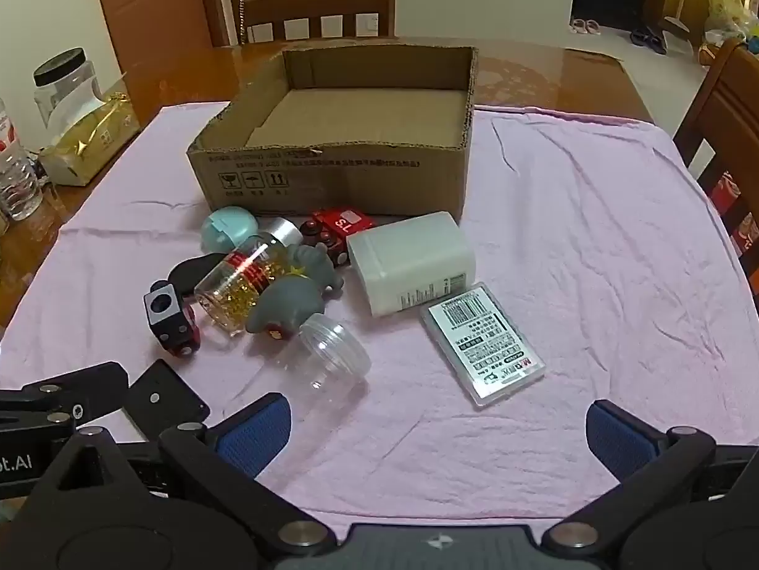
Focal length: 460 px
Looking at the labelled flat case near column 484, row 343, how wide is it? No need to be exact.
5 cm

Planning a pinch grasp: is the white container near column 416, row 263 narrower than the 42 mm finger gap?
no

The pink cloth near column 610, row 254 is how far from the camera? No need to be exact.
38 cm

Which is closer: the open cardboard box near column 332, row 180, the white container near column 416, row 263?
the white container

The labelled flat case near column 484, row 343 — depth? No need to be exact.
32 cm

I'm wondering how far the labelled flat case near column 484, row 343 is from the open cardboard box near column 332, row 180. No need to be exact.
19 cm

